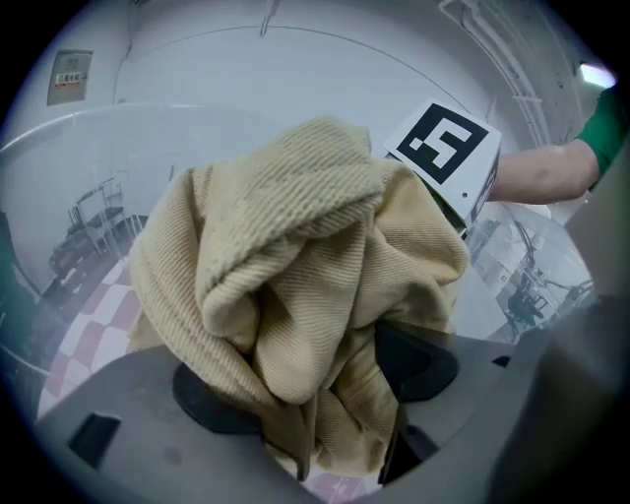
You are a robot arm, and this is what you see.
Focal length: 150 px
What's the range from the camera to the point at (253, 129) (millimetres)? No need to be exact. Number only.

888

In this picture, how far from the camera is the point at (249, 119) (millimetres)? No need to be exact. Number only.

896

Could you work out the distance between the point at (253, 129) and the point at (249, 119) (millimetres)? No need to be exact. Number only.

145

